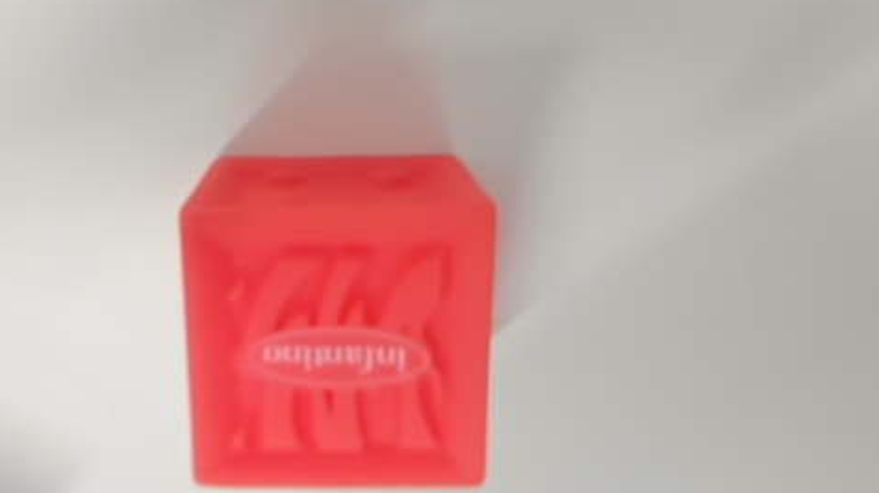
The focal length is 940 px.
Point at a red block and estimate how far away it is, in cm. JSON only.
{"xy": [338, 275], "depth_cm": 16.3}
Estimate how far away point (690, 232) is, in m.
0.210
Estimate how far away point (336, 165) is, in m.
0.194
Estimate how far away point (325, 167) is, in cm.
19.4
